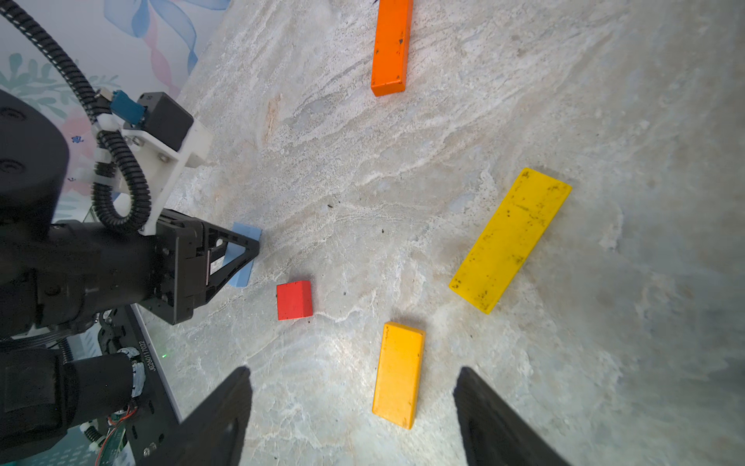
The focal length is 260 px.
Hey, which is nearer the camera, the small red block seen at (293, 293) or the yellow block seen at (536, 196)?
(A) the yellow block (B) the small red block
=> A
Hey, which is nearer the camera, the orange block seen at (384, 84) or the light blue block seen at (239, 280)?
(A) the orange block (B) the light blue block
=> A
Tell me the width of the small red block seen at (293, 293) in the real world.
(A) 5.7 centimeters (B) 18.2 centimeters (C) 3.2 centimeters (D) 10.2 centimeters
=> C
